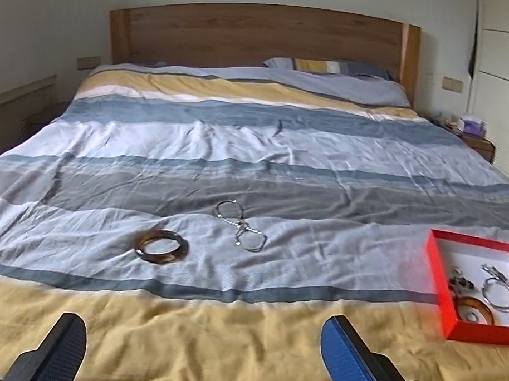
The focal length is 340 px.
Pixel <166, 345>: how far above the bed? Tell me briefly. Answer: Relative to the bed, the height of pixel <166, 345> is 0.0 cm.
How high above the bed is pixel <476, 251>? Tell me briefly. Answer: Pixel <476, 251> is 1.8 cm above the bed.
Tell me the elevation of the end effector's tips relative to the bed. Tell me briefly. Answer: To bring its tips level with the bed, the hand must descend 20.3 cm.
